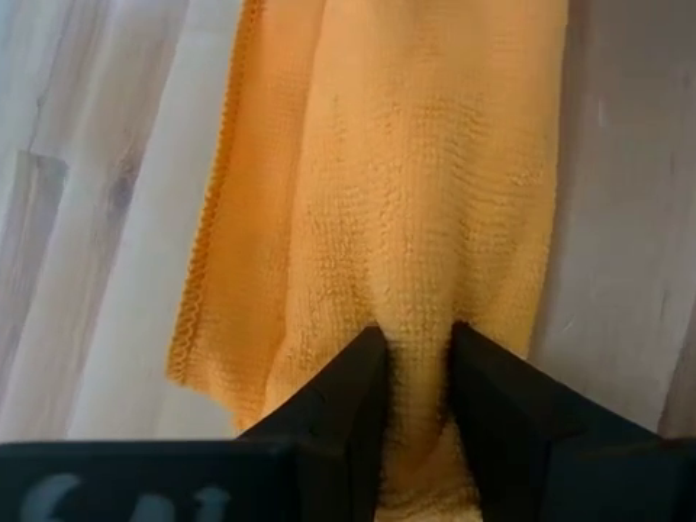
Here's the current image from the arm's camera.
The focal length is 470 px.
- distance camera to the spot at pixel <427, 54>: 0.107 metres
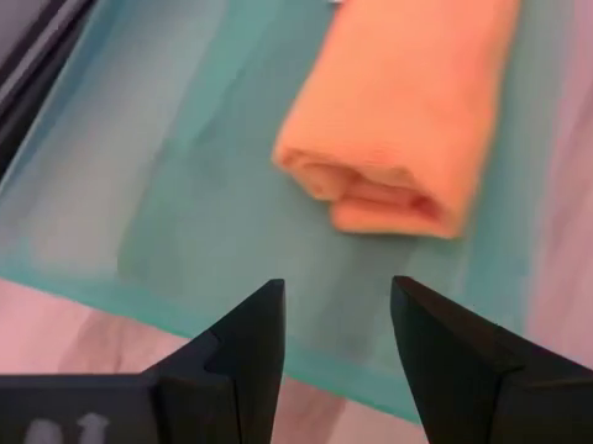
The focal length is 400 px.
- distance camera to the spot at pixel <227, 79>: 0.232 metres
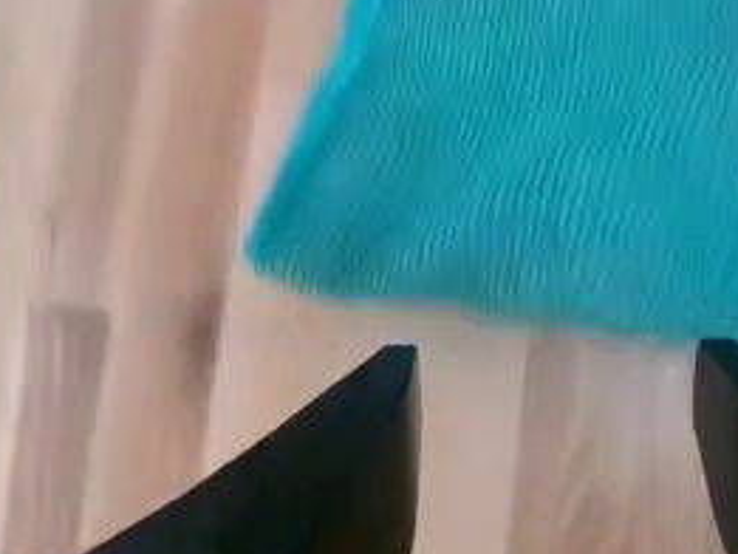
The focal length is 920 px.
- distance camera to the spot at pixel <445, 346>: 0.191 metres
